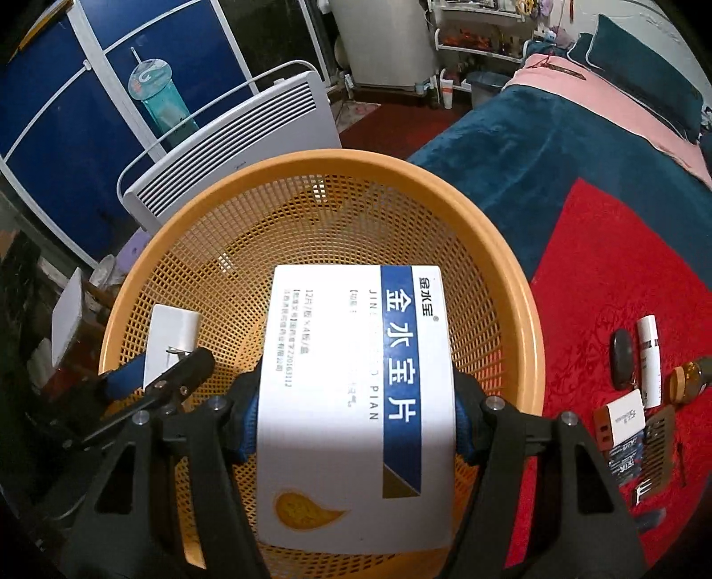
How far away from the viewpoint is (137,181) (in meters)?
0.581

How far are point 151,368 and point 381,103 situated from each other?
1.800 meters

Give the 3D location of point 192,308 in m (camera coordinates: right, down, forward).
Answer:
(-0.137, 0.021, 0.209)

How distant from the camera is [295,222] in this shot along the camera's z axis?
0.700ft

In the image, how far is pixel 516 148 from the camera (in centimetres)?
30.4

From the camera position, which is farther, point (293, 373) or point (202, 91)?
point (202, 91)

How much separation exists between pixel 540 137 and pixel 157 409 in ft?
1.767

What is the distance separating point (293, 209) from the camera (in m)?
0.207

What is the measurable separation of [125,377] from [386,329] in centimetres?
16.2

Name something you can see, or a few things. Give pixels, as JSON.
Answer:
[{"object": "red cloth", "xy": [601, 276]}]

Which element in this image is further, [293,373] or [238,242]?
[238,242]

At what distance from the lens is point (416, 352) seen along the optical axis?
0.087 m

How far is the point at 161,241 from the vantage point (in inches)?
7.08

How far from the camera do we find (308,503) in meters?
0.065

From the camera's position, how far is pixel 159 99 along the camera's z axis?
810mm

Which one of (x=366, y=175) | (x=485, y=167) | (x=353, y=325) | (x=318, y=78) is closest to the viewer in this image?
(x=353, y=325)

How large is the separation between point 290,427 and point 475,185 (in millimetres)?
300

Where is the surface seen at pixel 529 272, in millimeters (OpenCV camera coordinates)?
(158, -11, 207)
